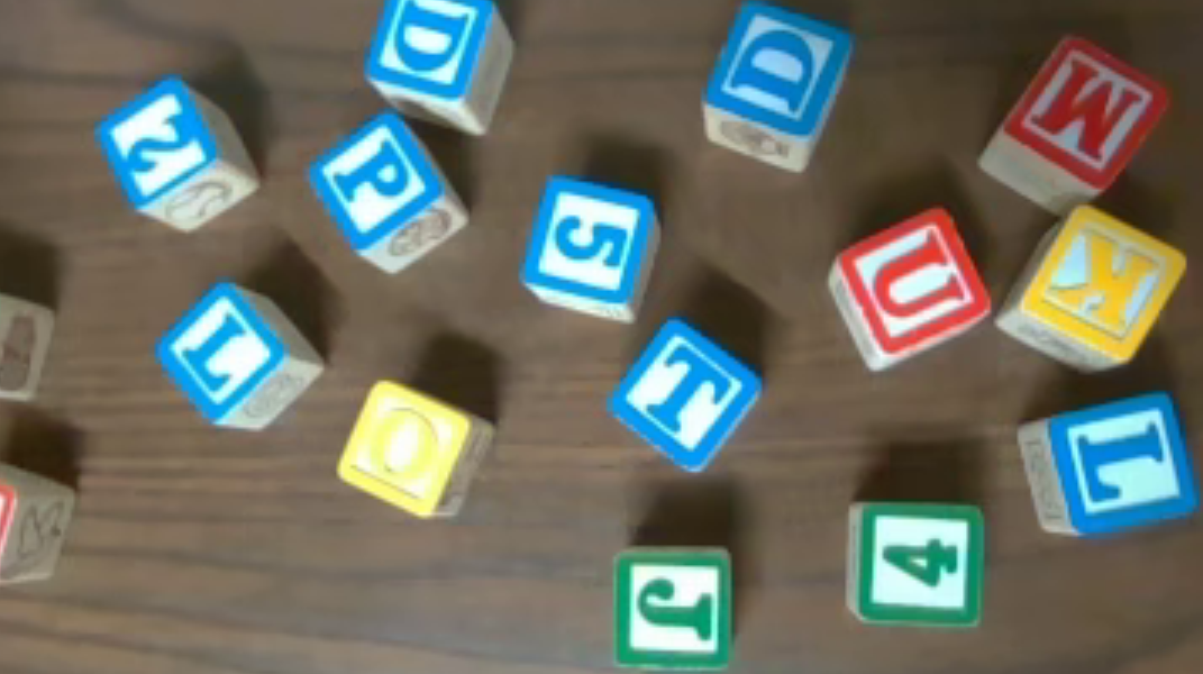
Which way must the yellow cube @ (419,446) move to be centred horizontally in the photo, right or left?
right
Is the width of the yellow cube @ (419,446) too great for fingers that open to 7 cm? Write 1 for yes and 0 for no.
0
